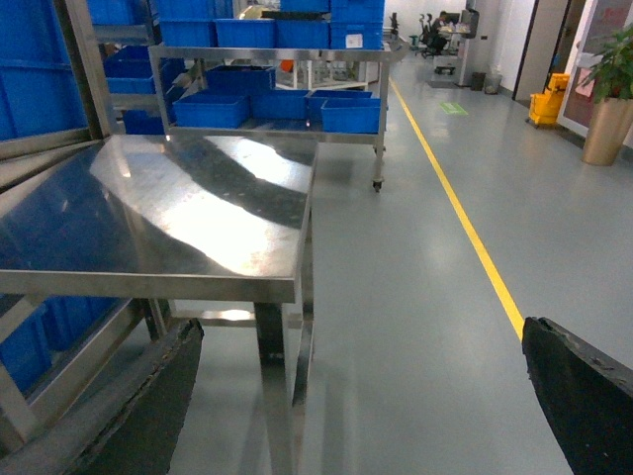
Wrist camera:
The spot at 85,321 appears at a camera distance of 113.1 cm.
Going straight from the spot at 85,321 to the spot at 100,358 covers 11.8 cm.
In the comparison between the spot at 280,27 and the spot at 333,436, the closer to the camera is the spot at 333,436.
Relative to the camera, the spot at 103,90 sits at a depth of 98.0 cm.
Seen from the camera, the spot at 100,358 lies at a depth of 110.7 cm.
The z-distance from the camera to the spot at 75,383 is 100.4 cm.
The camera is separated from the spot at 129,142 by 99.5 cm.
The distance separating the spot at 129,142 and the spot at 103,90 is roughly 13.7 cm.
